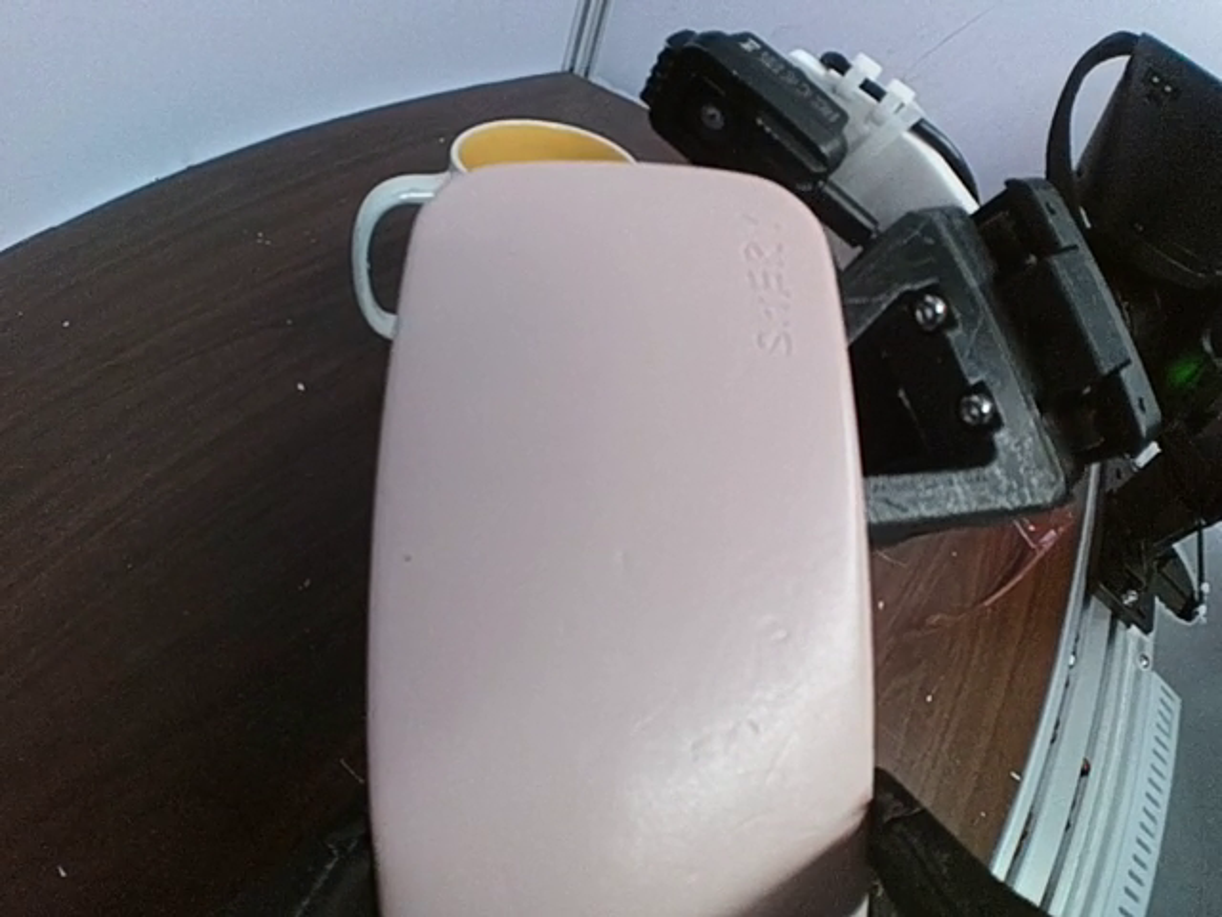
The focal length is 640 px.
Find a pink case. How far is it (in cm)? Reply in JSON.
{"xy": [621, 702], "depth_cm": 7.3}
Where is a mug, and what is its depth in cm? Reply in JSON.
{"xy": [499, 142], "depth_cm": 27.8}
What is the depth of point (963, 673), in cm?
29.5
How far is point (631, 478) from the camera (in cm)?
8.0
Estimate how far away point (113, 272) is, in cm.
31.4
